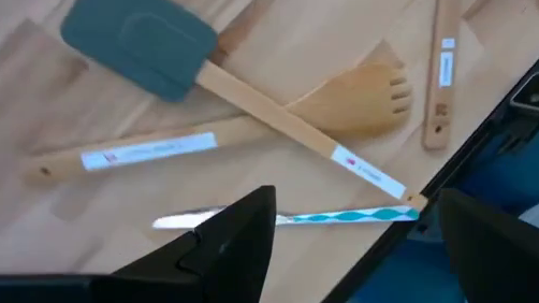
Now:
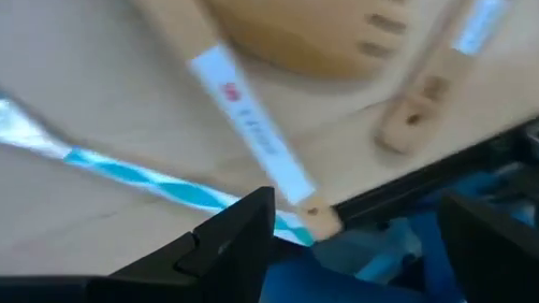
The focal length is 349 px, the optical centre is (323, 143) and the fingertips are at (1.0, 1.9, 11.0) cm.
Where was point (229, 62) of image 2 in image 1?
[345, 149]
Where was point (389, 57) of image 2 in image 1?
[409, 107]
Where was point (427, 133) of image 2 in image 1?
[449, 133]
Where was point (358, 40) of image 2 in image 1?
[392, 109]
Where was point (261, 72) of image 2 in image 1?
[359, 146]
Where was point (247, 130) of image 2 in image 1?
[364, 174]
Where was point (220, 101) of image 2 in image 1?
[348, 167]
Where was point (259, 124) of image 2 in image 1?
[367, 168]
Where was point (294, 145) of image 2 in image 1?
[386, 170]
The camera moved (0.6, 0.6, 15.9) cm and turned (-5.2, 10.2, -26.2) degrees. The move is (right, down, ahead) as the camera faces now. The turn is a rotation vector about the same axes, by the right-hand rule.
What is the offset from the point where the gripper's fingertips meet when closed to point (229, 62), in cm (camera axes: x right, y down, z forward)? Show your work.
Same point in image 1: (345, 149)
Lens distortion: small
With the camera's turn undone = (345, 149) rotated by (5.2, -10.2, 26.2) degrees = (287, 113)
Parallax in x = 287 - 229 = 58 px
Pixels from centre = 287 - 323 = -36 px
Depth = (focal length * move right - pixels from centre * move ahead) / parallax = (349 * 0.6 - (-36) * 15.9) / 58 = (209.4 - (-572.4)) / 58 = 781.8 / 58 = 13.5 cm
Right of the camera = (x - centre x) * depth / focal length = (229 - 323) * 13.5 / 349 = -3.6 cm
Down from the camera = (y - centre y) * depth / focal length = (62 - 143) * 13.5 / 349 = -3.1 cm
Offset = (right, down, depth) - fingertips = (-3.6, -3.1, 13.5) - (1.0, 1.9, 11.0) = (-4.6, -5.0, 2.5) cm
Is that point where the fingertips would close? no
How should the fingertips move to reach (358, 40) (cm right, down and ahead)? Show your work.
Same point in image 1: (392, 109)
Lens distortion: small
With the camera's turn undone = (392, 109) rotated by (5.2, -10.2, 26.2) degrees = (346, 99)
Parallax in y = 99 - 40 = 59 px
Pixels from centre = 99 - 143 = -44 px
Depth = (focal length * move down - pixels from centre * move ahead) / parallax = (349 * 0.6 - (-44) * 15.9) / 59 = (209.4 - (-699.6)) / 59 = 909 / 59 = 15.4 cm
Right of the camera = (x - centre x) * depth / focal length = (358 - 323) * 15.4 / 349 = 1.5 cm
Down from the camera = (y - centre y) * depth / focal length = (40 - 143) * 15.4 / 349 = -4.5 cm
Offset = (right, down, depth) - fingertips = (1.5, -4.5, 15.4) - (1.0, 1.9, 11.0) = (0.5, -6.4, 4.4) cm
Is that point where the fingertips would close? no
